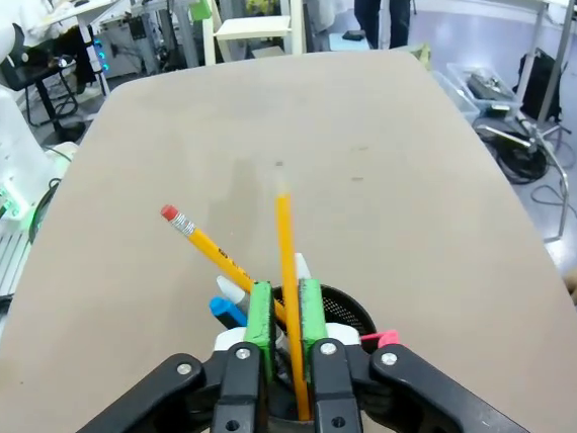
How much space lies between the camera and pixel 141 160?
0.468 m

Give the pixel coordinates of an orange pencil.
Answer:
[287, 265]

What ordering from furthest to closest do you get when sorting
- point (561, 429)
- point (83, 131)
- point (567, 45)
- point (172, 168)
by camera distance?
point (83, 131)
point (567, 45)
point (172, 168)
point (561, 429)

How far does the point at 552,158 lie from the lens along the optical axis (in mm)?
1477

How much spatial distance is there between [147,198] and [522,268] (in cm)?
41.9

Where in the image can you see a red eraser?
[169,212]

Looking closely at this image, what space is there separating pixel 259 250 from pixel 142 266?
12.1cm

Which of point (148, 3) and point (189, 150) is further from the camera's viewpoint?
point (148, 3)

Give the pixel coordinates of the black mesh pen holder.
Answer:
[338,299]

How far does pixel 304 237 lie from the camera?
14.08 inches

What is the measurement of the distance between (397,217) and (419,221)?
0.024 metres

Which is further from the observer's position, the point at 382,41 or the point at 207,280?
the point at 382,41

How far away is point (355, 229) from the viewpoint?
359mm

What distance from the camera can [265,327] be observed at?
11.1cm

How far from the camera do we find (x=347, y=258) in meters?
0.336

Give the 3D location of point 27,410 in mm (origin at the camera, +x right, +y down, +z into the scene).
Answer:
(-239, 177, 240)

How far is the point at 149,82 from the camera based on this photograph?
64.0 centimetres

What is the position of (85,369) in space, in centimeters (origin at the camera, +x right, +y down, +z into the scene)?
(-18.0, 13.6, 27.1)

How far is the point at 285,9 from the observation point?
2.082 m

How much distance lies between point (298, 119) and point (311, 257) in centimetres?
23.4
